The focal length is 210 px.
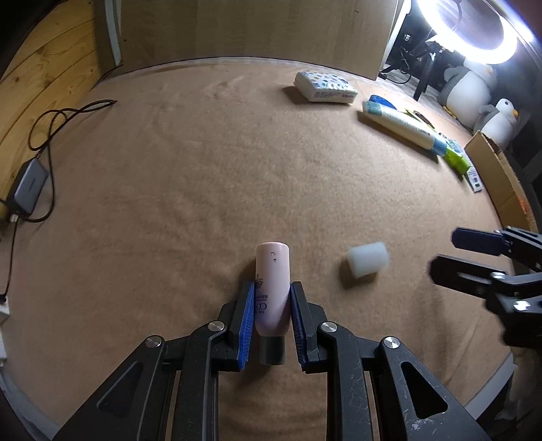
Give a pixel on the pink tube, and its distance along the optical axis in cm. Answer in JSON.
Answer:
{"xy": [273, 285], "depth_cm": 10.6}

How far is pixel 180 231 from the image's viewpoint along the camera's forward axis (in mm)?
148

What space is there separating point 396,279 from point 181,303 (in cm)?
17.0

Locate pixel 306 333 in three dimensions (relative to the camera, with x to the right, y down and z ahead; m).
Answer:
(0.013, 0.038, 0.070)

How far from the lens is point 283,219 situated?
6.39 inches

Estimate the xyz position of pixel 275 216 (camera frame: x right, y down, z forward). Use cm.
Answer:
(0.3, -1.0, 16.2)

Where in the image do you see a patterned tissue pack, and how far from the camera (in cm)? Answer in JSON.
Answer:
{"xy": [326, 87], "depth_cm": 22.5}

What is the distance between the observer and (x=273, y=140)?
201 mm

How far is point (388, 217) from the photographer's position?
17.7 centimetres

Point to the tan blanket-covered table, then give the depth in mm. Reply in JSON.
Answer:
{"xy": [190, 176], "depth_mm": 170}

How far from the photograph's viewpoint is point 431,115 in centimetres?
33.4

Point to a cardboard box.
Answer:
(501,176)

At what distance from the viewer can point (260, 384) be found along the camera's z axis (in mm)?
108

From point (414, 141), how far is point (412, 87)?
43.3 cm

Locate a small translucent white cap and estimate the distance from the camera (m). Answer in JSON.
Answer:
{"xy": [368, 259], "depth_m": 0.143}

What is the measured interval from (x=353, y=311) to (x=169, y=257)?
140 millimetres

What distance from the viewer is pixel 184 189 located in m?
0.164

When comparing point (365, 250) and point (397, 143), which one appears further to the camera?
point (397, 143)

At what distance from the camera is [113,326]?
0.109 m

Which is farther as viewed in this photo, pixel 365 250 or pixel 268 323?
pixel 365 250
